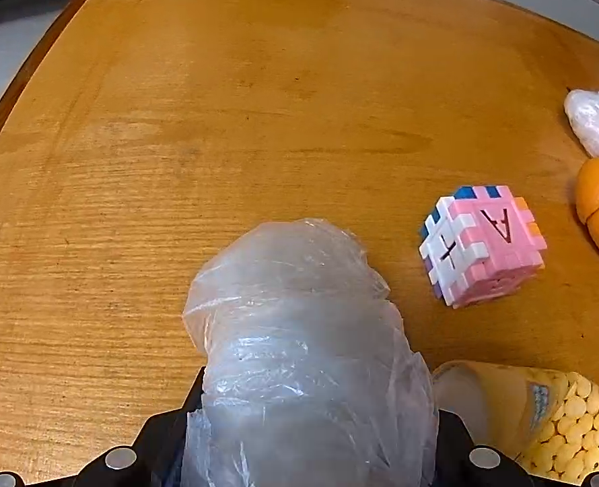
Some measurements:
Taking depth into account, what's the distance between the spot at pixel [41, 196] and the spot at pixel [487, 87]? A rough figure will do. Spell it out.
twenty-nine centimetres
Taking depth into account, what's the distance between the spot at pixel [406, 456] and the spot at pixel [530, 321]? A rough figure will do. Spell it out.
thirteen centimetres
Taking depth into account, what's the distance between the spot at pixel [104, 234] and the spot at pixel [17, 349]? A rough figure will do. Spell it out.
six centimetres
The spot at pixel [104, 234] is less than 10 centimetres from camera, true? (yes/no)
no
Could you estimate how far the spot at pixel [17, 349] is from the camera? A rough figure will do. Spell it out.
fourteen centimetres
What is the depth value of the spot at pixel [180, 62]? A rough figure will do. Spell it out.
twenty-three centimetres
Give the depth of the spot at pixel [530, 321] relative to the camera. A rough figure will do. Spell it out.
seventeen centimetres
